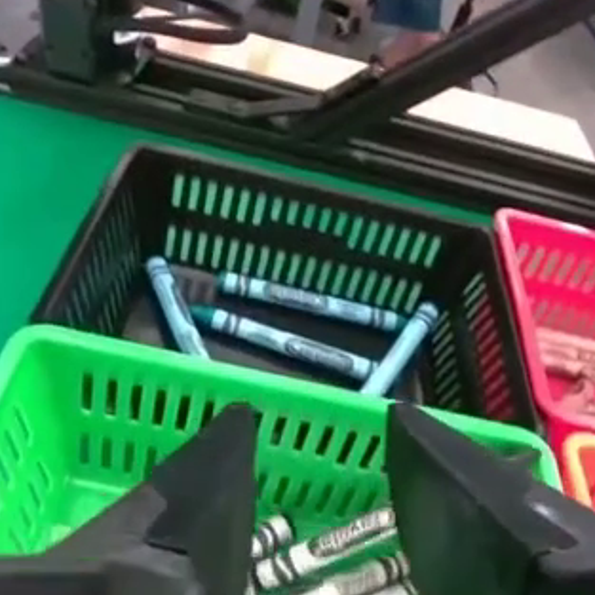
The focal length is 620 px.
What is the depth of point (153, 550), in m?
0.06
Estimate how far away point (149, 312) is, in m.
0.25
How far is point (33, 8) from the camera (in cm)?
36.8
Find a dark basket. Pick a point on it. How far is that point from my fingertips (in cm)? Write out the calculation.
Where the fingertips would meet: at (321, 435), depth ~ 11.0 cm
Dark basket: at (196, 210), depth ~ 25.1 cm
Ahead = object depth - fingertip depth = 25.1 - 11.0 = 14.1 cm
Right of the fingertips ~ -3.7 cm
Down from the fingertips ~ -6.7 cm
Straight-line distance = sqrt(ahead**2 + right**2 + down**2) = sqrt(14.1**2 + (-3.7)**2 + (-6.7)**2) = 16.0 cm
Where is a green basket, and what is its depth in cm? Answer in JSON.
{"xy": [92, 405], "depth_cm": 17.7}
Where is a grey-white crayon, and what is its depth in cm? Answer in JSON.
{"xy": [282, 569], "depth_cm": 18.3}
